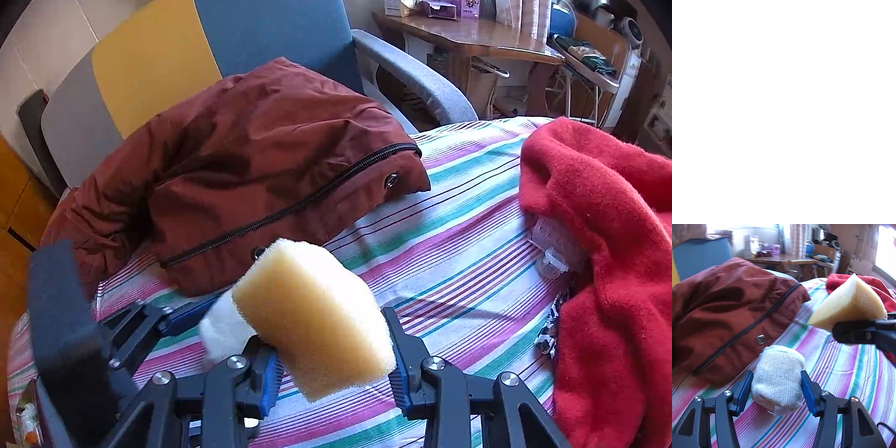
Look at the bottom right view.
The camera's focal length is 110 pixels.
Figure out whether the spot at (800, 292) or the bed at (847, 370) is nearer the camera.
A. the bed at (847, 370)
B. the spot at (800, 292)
A
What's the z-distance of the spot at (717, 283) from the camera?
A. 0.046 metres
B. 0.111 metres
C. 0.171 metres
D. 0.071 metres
B
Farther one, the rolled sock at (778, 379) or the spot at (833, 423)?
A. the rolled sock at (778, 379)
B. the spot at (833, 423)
A
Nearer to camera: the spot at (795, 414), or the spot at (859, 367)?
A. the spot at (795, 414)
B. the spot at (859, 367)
A
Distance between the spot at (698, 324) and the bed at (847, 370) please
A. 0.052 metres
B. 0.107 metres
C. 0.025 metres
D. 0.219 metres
D
